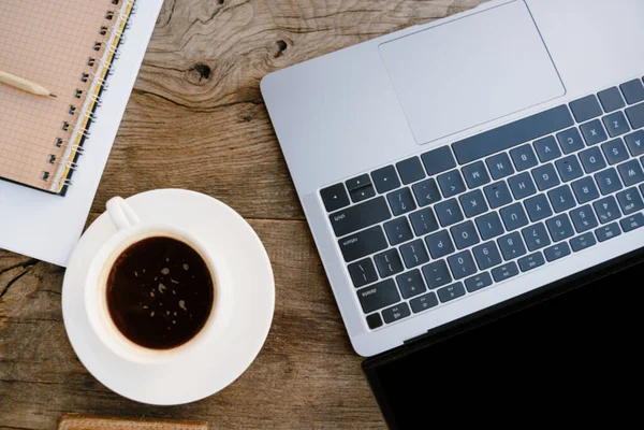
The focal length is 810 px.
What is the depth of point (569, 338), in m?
0.587
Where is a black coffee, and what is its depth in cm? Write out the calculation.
Position in the image: (160, 292)
Opposite edges: (158, 348), (161, 237)
Apparent size = sqrt((161 - 158)**2 + (348 - 237)**2) = 111 px
Physical size ~ 7.9 cm
Distance from the camera = focal length * physical size / apparent size = 810 * 7.9 / 111 = 57.6 cm
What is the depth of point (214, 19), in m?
0.636
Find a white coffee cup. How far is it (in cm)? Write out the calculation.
Position in the image: (104, 268)
Opposite edges: (108, 201), (196, 347)
Apparent size = sqrt((196 - 108)**2 + (347 - 201)**2) = 170 px
Physical size ~ 11.6 cm
Distance from the camera = focal length * physical size / apparent size = 810 * 11.6 / 170 = 55.3 cm
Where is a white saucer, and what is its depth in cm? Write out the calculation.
Position in the image: (223, 346)
Opposite edges: (118, 391), (238, 215)
Apparent size = sqrt((238 - 118)**2 + (391 - 215)**2) = 213 px
Physical size ~ 15.2 cm
Distance from the camera = focal length * physical size / apparent size = 810 * 15.2 / 213 = 57.8 cm
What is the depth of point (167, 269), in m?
0.581
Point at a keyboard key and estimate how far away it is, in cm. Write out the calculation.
Position in the image: (512, 134)
Opposite edges: (455, 154), (570, 114)
Apparent size = sqrt((570 - 455)**2 + (154 - 114)**2) = 122 px
Physical size ~ 9.3 cm
Distance from the camera = focal length * physical size / apparent size = 810 * 9.3 / 122 = 61.7 cm
